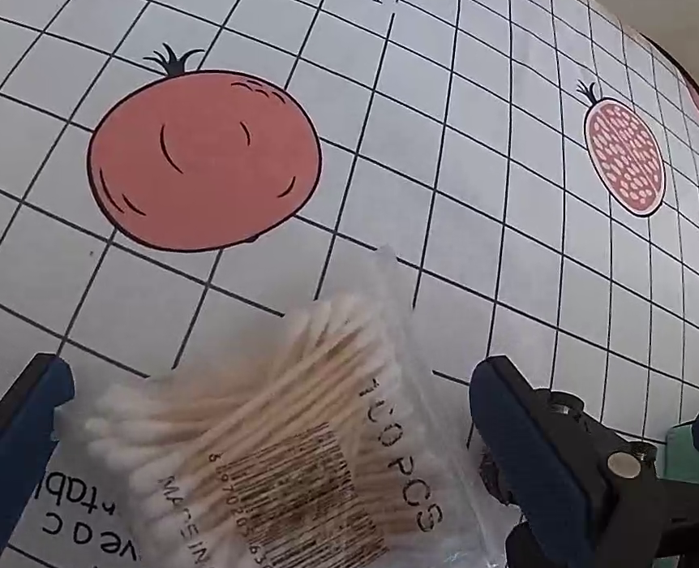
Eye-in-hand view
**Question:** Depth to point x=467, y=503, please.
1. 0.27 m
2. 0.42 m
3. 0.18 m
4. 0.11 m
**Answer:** 4

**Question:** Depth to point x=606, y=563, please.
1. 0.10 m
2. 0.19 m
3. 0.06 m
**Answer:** 3

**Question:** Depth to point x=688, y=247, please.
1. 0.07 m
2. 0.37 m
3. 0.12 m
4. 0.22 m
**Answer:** 4

